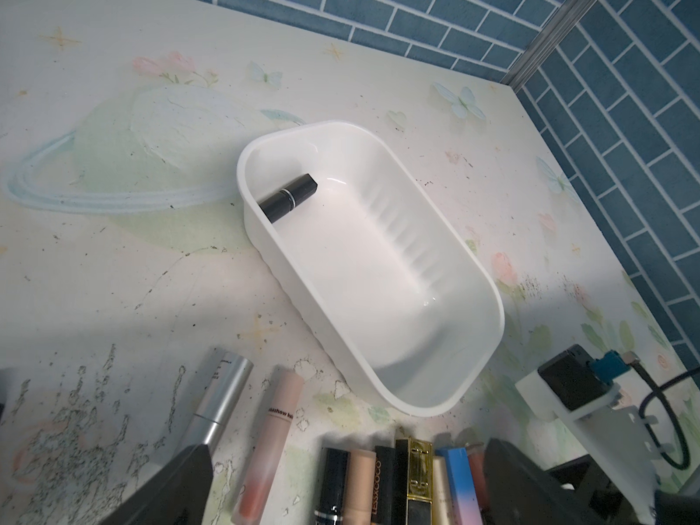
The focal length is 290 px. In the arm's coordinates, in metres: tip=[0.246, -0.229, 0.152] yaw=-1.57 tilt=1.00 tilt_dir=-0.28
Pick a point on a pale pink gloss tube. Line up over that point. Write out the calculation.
Pale pink gloss tube: pixel (267, 454)
Where the gripper would land: (269, 446)
Offset right in the picture ≈ -0.001 m
Offset up in the picture ≈ -0.005 m
Picture right, in the arm's axes = (cos(yaw), sin(yaw)) = (cos(-1.57), sin(-1.57)) = (0.001, -1.000)
Picture up, in the arm's axes = (-sin(yaw), cos(yaw)) = (1.000, 0.001)
Move = offset right * picture right + offset up * picture up = -0.001 * (0.001, -1.000) + (-0.005) * (1.000, 0.001) = (-0.005, 0.001) m
Target = tip + move = (0.246, -0.229) + (-0.005, 0.001) = (0.241, -0.228) m
Length of the move = sqrt((-0.005)^2 + 0.001^2) = 0.005 m
Lined up already (within 0.02 m)? 0.005 < 0.02, so yes
